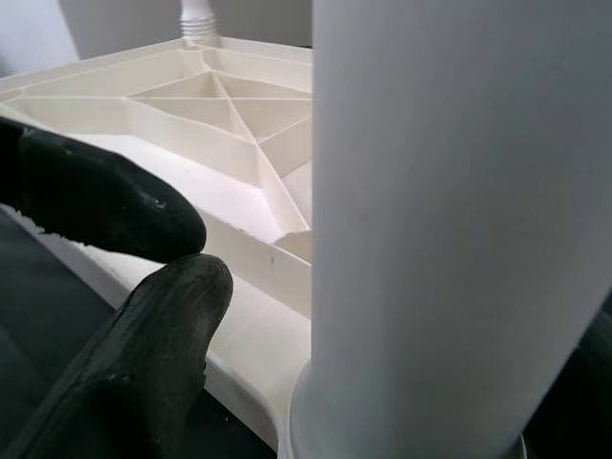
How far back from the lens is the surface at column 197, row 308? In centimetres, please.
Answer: About 7.4 centimetres.
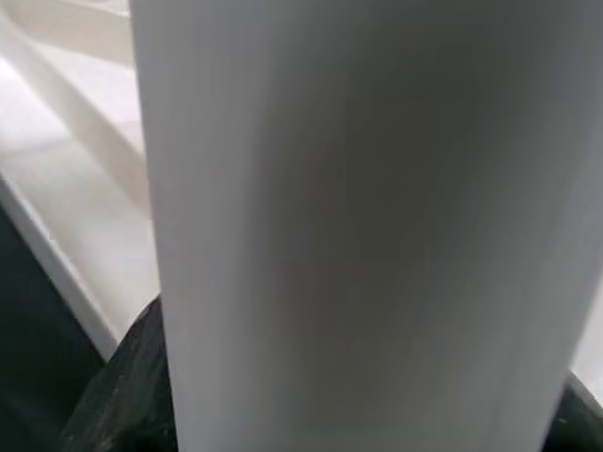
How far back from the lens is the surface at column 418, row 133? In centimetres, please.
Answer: About 4.3 centimetres.
